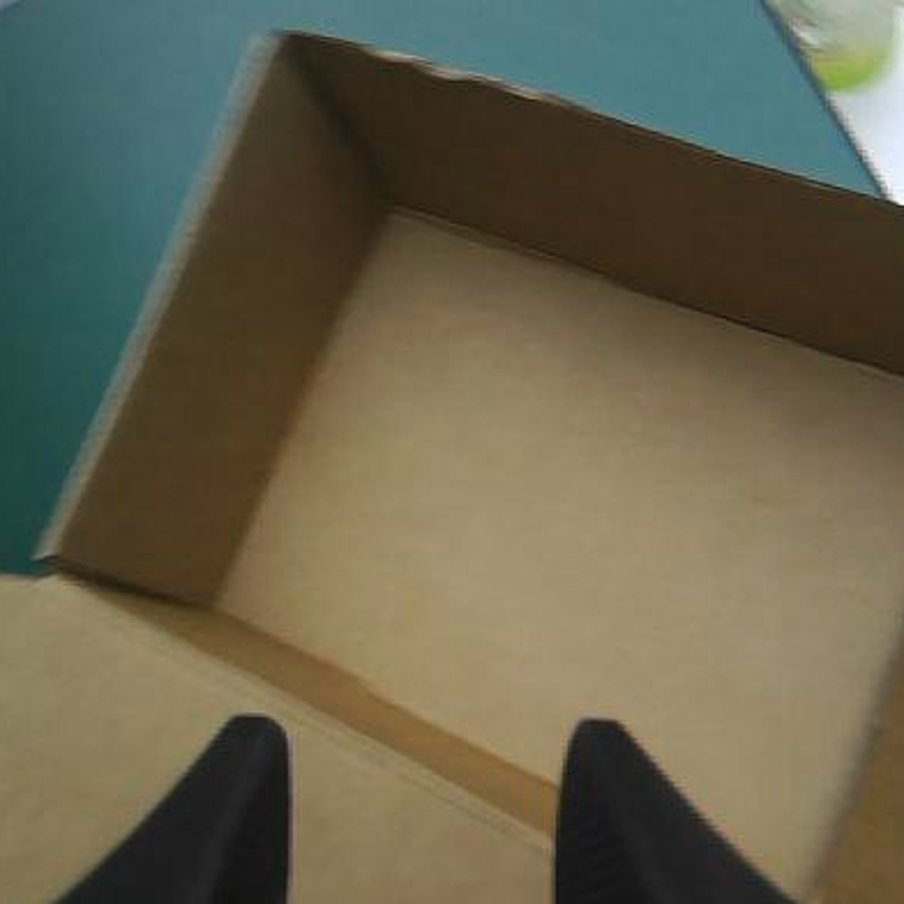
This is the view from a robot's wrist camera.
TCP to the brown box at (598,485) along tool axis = 284mm
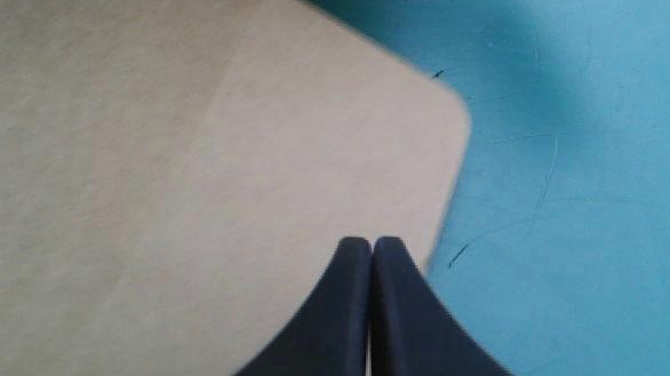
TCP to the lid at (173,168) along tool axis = 112mm
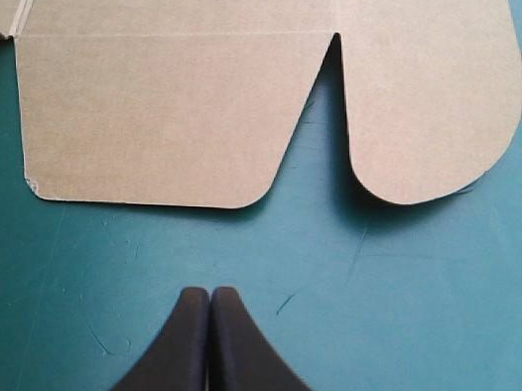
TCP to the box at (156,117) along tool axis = 152mm
